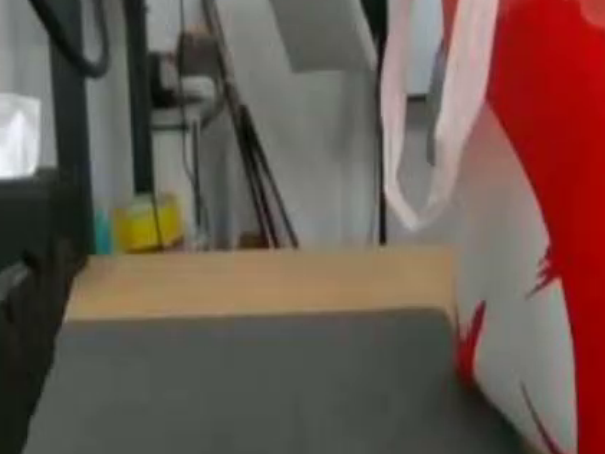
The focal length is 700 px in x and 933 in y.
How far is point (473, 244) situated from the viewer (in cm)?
40.0

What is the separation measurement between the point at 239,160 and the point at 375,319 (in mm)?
2431

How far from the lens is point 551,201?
0.33 meters

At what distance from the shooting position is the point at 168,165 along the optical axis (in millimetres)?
2248

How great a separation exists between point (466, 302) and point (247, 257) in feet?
1.43

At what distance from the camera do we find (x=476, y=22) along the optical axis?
30.8 centimetres

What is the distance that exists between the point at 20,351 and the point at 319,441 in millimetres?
365

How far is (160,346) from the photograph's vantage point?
0.60 metres

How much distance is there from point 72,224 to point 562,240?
625 millimetres

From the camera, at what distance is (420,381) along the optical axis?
526mm

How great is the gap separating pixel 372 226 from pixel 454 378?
8.943 feet

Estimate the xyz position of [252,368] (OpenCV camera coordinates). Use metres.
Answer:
(-0.040, 0.085, 0.555)

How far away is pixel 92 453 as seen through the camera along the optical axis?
1.456 feet

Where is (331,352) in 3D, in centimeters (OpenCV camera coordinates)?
(2.4, 8.0, 58.2)

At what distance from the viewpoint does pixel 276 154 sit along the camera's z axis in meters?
3.21

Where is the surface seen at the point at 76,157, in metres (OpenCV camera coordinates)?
(-0.334, -0.076, 1.040)

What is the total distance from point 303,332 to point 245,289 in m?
0.13

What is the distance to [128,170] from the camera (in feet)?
5.07
